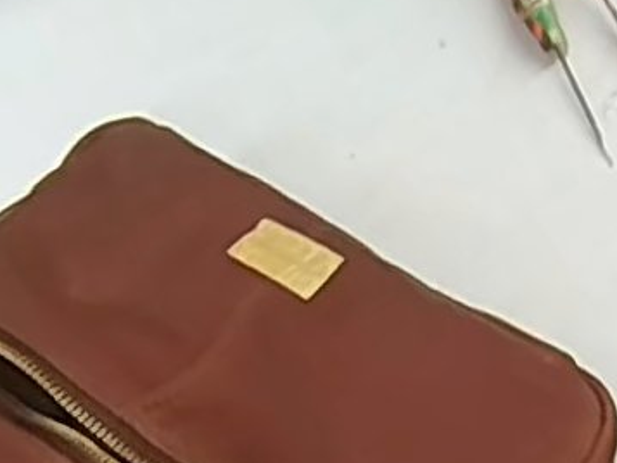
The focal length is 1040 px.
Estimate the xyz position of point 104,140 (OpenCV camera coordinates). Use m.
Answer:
(-0.059, -0.027, 0.329)

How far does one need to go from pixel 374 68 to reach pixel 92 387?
0.624 ft

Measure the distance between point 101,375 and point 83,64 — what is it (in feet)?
0.719

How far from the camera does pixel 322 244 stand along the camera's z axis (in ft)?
0.899

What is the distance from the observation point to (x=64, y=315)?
0.900 feet

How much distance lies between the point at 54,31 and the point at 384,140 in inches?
6.19

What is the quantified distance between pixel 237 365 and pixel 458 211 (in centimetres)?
13.1

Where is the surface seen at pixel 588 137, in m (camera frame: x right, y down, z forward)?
(0.100, -0.034, 0.365)

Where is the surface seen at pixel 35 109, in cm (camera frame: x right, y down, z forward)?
(-10.6, -4.8, 44.4)

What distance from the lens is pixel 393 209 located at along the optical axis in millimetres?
364

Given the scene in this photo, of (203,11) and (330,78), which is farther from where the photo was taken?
(203,11)

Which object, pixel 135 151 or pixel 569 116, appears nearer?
pixel 135 151

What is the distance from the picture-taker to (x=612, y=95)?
0.370m

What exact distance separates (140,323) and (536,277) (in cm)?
14.0

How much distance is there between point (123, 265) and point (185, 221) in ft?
0.065

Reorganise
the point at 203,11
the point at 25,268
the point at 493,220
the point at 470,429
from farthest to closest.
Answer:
the point at 203,11, the point at 493,220, the point at 25,268, the point at 470,429

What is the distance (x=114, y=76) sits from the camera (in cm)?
44.5

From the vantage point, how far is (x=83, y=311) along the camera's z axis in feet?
0.901

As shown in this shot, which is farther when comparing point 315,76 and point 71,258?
point 315,76

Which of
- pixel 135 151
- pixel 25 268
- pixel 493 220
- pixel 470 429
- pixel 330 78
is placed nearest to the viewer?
pixel 470 429

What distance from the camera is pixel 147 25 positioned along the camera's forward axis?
17.79 inches

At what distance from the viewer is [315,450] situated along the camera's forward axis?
23.4cm

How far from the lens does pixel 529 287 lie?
345 mm
